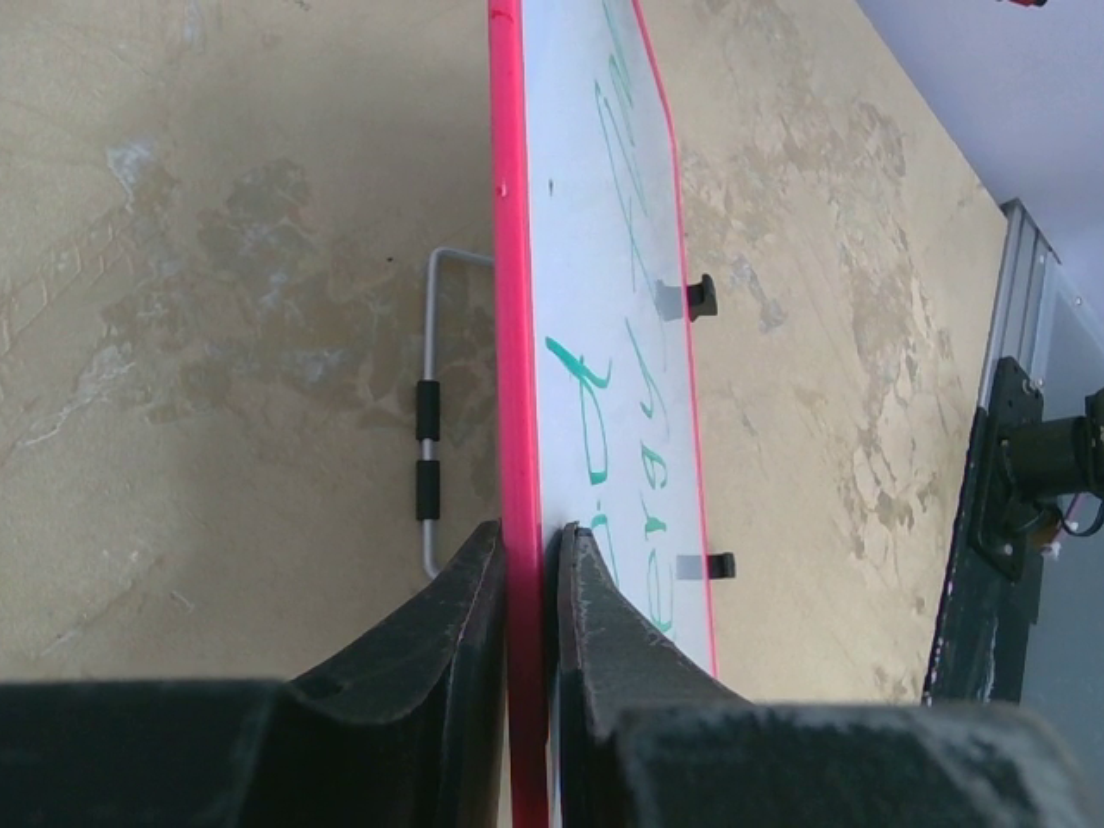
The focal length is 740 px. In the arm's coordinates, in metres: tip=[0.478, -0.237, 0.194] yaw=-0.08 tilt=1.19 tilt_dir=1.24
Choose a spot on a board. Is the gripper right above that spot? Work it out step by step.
Board: at (597, 380)
Spot straight below the gripper: (312, 584)
Gap right in the picture ≈ 0.027 m
Gap up in the picture ≈ 0.044 m
Picture right, in the arm's axes = (cos(yaw), sin(yaw)) = (cos(-0.08), sin(-0.08)) = (0.997, -0.080)
Picture up, in the arm's axes = (-sin(yaw), cos(yaw)) = (0.080, 0.997)
Move = gap right × picture right + gap up × picture up = 0.027 × (0.997, -0.080) + 0.044 × (0.080, 0.997) = (0.030, 0.042) m
Target = tip + move = (0.478, -0.237) + (0.030, 0.042) = (0.508, -0.195) m
Length of the move = √(0.030² + 0.042²) = 0.052 m
Lined up (within 0.02 m)? 0.052 ≥ 0.02, so no
